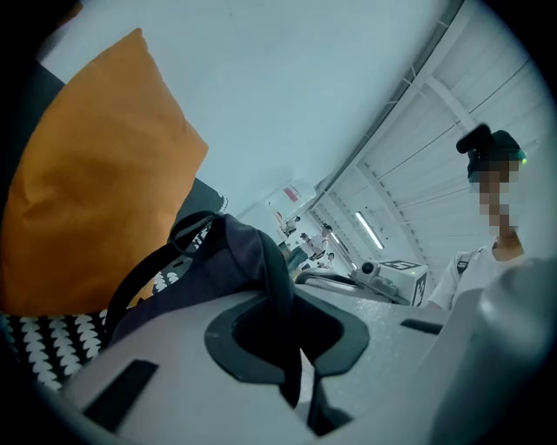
am i right that the spot at column 318, row 140 is further from camera than the strap at column 279, row 288
Yes

Give the depth of the spot at column 345, row 182 relative to the camera. (in cm)
335 cm

Am I right that the spot at column 181, row 177 is closer to the camera than the spot at column 366, row 176, or not?
Yes

